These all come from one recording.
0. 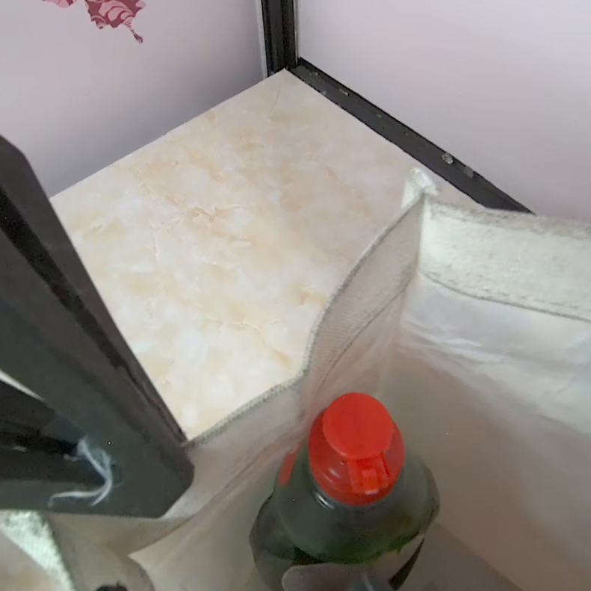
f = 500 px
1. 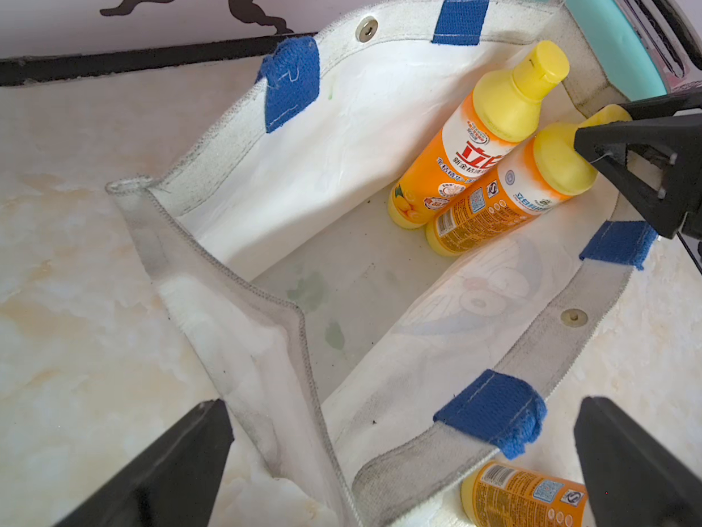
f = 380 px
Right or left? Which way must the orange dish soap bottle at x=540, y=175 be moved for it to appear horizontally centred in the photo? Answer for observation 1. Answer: left
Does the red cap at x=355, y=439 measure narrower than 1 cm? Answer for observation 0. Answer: No
